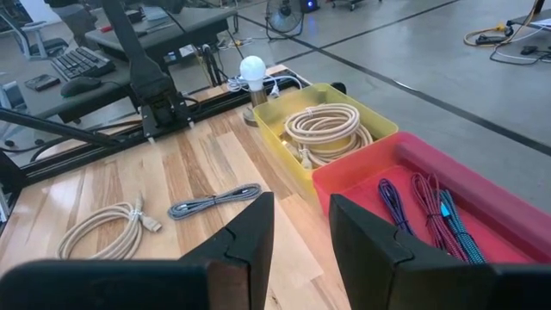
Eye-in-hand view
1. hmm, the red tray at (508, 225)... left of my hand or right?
Should be right.
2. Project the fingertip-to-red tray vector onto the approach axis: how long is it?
It's 0.200 m.
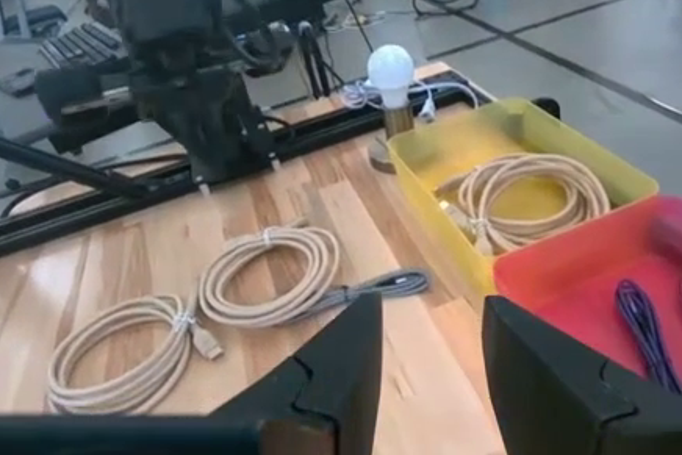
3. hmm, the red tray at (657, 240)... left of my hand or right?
Should be right.
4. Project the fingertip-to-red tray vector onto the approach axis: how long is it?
It's 0.339 m.
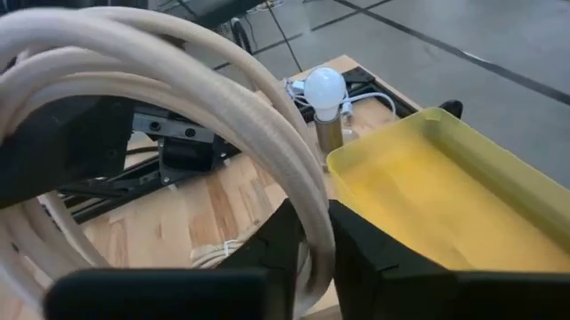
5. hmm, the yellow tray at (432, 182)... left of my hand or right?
Should be right.
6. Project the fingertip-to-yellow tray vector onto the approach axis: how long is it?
It's 0.274 m.
